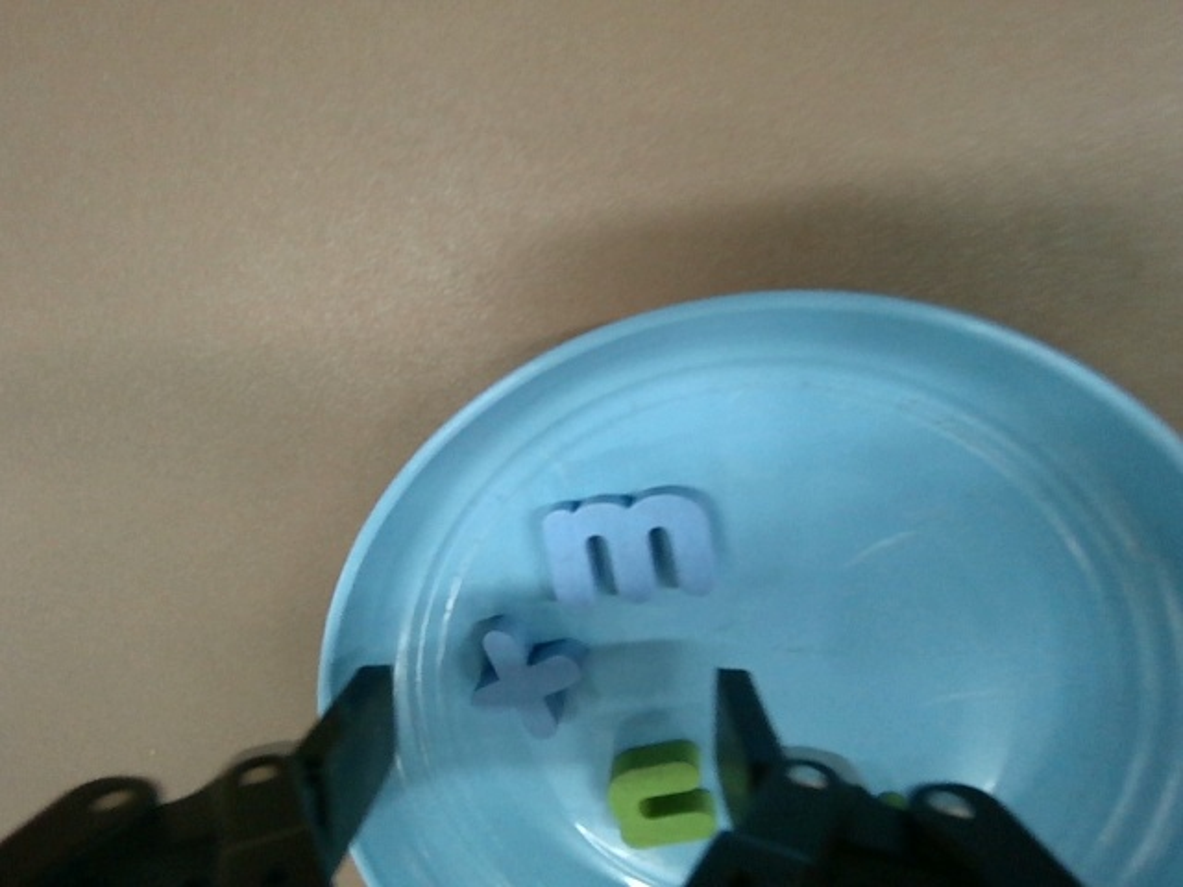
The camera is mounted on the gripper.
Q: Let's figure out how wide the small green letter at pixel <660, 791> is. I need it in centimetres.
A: Probably around 2.2 centimetres.
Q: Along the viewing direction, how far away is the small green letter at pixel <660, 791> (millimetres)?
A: Depth: 170 millimetres.
